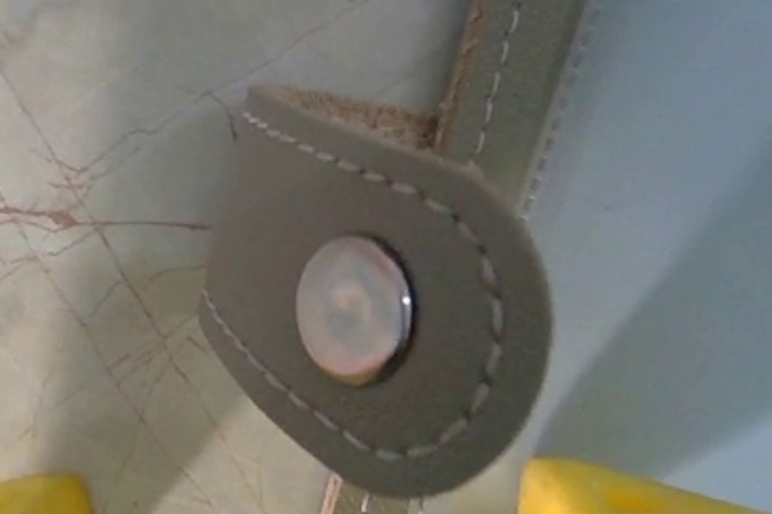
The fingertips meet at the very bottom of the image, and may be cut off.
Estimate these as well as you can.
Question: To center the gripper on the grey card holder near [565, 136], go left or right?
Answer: Right.

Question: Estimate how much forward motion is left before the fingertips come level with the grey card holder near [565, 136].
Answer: 0.7 cm.

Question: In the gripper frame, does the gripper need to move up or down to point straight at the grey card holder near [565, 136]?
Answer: Up.

